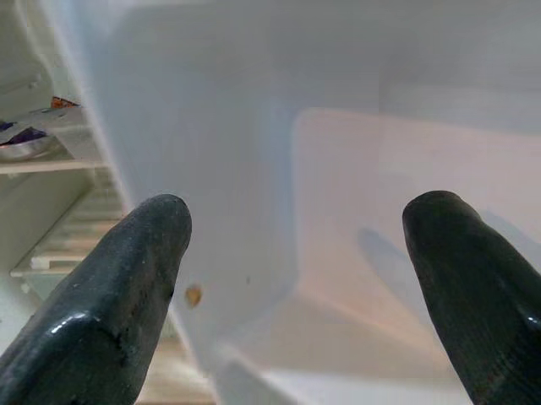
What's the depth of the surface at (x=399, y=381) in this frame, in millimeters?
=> I'd say 191 millimeters.
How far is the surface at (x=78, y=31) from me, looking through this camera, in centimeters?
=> 12.4 centimeters.
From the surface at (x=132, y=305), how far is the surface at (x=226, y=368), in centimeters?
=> Around 19.3 centimeters.
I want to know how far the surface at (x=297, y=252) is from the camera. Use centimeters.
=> I'd estimate 23.8 centimeters.
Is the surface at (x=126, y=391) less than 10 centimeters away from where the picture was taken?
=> yep
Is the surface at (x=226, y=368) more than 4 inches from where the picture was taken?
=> yep
